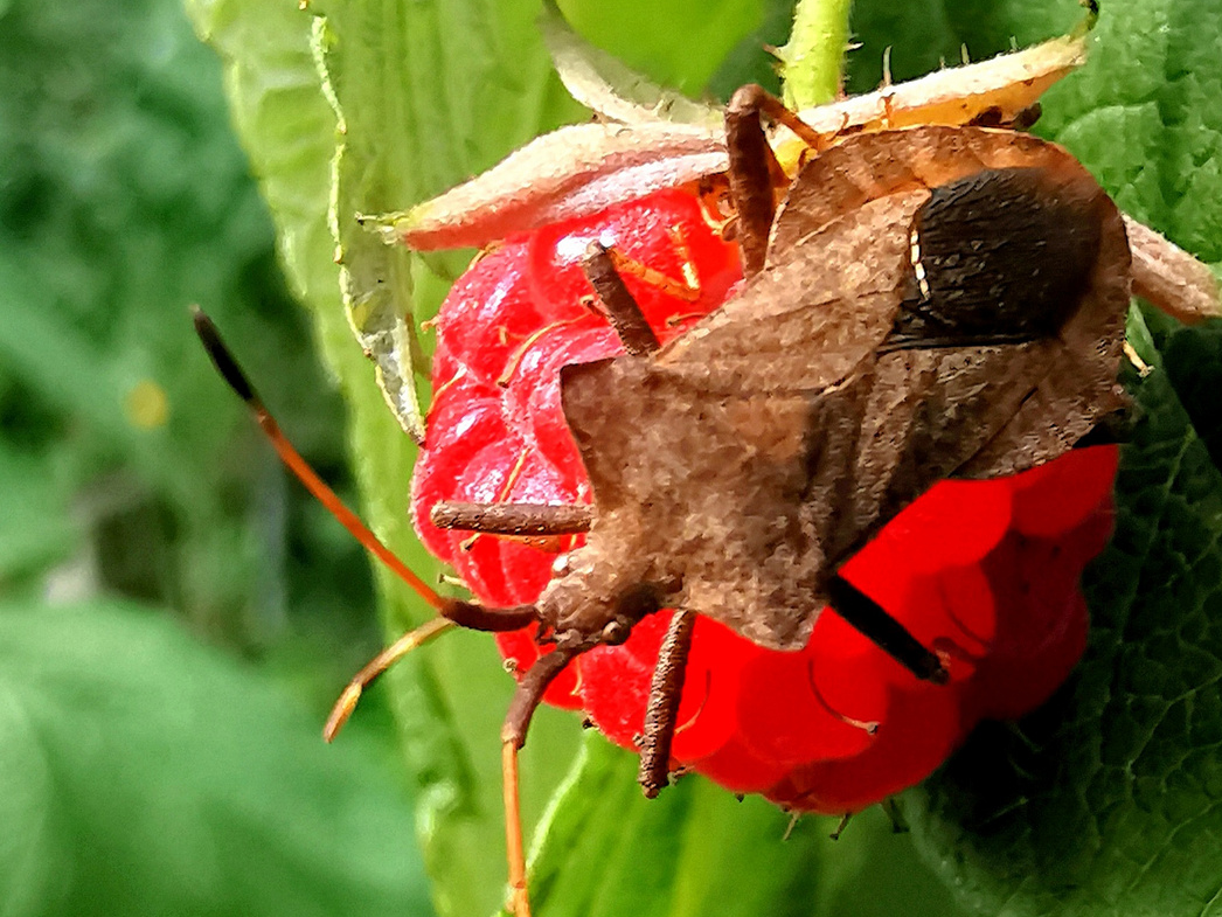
Operator: What depth does the camera see the brown shield bug at, in cm? Answer in JSON.
Robot: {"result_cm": 4.9}
Operator: What is the distance between the camera and the red raspberry, in cm? Answer in JSON.
Robot: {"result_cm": 5.1}
Operator: Set the gripper width for the red raspberry: how wide is it, in cm? Answer in JSON.
Robot: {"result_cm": 1.4}
Operator: Next: overall length of the brown shield bug. Answer in cm. Answer in JSON.
Robot: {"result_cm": 1.9}
